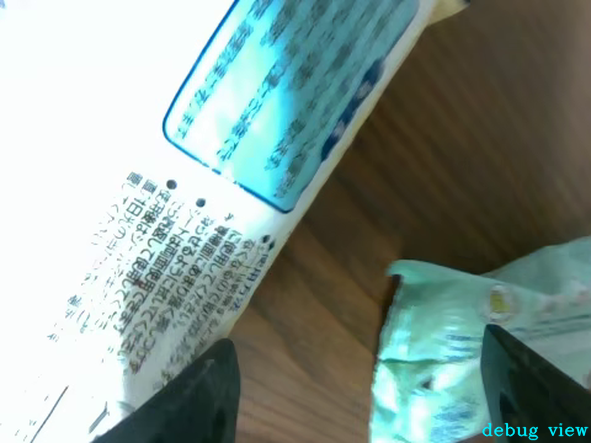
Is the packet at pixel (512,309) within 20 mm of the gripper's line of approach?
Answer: no
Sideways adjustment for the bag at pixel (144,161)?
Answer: For the bag at pixel (144,161): 39 mm to the left.
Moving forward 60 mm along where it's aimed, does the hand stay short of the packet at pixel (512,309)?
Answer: no
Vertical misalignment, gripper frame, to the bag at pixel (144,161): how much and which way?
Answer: Roughly 49 mm up.
